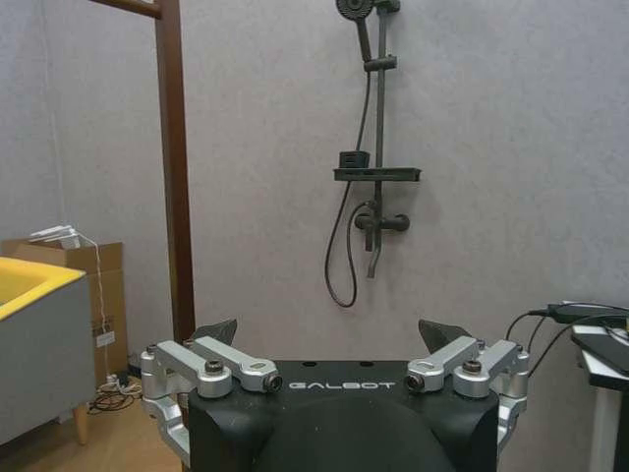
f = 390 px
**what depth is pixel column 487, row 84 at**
117.8 cm

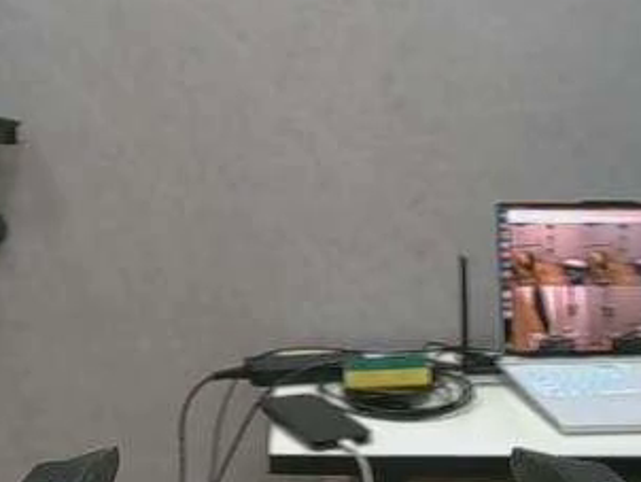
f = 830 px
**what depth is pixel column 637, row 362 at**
121.8 cm

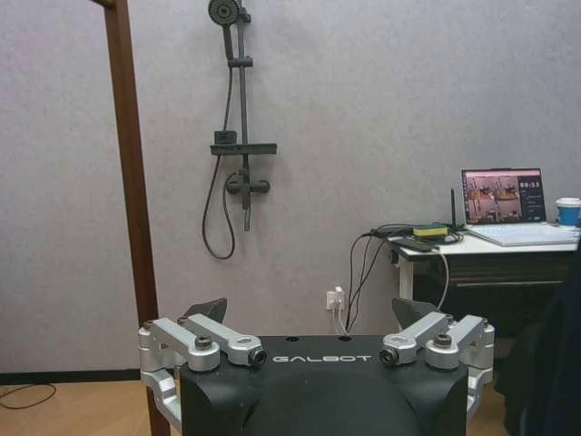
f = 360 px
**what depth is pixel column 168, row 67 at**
155.4 cm

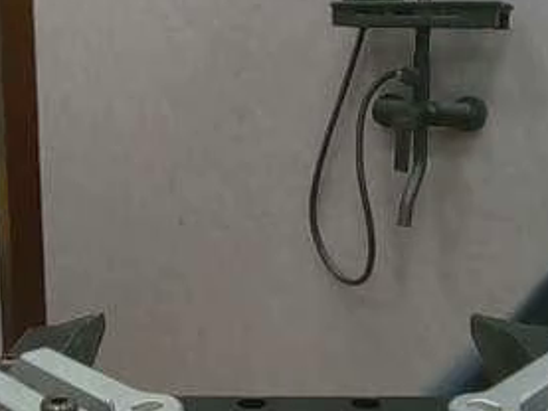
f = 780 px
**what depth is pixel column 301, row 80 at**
146.5 cm

